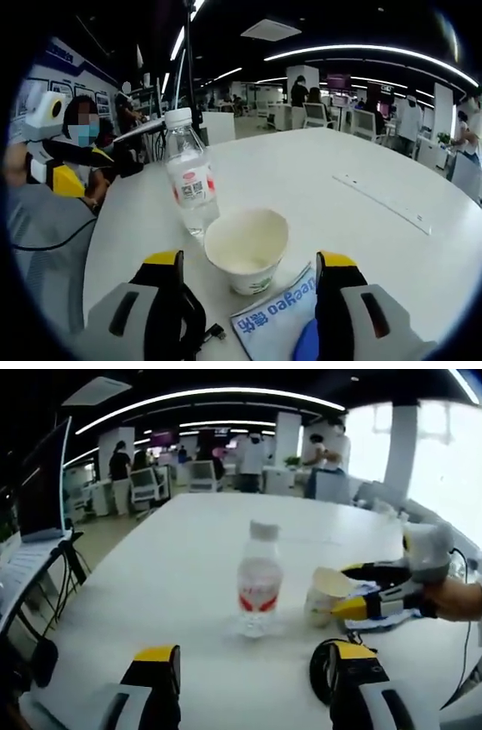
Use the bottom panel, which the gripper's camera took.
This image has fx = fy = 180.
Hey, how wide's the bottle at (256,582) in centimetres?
roughly 5.3 centimeters
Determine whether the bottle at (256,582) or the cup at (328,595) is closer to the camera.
the bottle
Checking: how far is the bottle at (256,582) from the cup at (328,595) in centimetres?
roughly 11.4 centimeters
